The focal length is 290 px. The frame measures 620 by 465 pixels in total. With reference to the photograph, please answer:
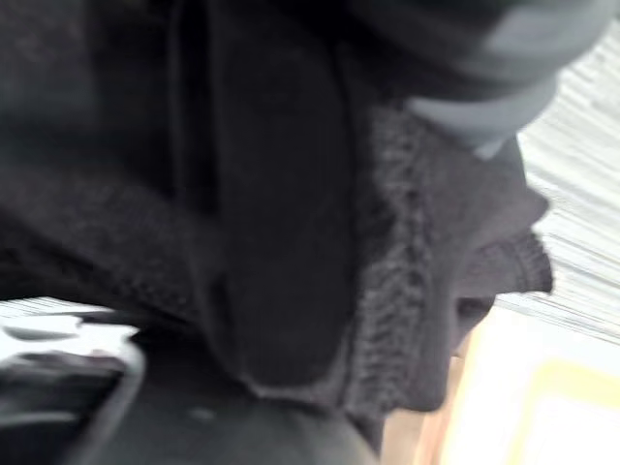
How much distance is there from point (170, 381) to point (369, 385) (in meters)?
0.054

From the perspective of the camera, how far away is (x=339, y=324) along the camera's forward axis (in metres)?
0.067

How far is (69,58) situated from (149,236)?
0.148ft

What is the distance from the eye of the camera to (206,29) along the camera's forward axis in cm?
6.2

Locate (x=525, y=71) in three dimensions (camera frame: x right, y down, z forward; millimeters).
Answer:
(47, -39, 66)

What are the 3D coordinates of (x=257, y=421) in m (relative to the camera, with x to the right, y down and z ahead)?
(-0.015, 0.046, 0.075)

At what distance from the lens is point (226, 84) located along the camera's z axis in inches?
2.39

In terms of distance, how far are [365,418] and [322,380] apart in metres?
0.027

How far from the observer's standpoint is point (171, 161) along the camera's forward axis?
0.235 ft

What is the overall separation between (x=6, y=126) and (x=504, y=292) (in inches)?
5.82

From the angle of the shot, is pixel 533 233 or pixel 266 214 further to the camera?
pixel 533 233

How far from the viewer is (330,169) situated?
0.206ft

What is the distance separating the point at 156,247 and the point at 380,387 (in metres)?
0.066

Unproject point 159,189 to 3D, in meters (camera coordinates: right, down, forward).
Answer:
(-0.040, -0.013, 0.073)

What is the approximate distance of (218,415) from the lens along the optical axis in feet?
0.243

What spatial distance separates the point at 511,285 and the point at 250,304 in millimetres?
82

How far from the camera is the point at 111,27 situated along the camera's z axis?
67 millimetres

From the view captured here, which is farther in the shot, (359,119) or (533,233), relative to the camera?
(533,233)

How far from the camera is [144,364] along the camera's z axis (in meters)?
0.085

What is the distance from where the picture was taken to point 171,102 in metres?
0.066
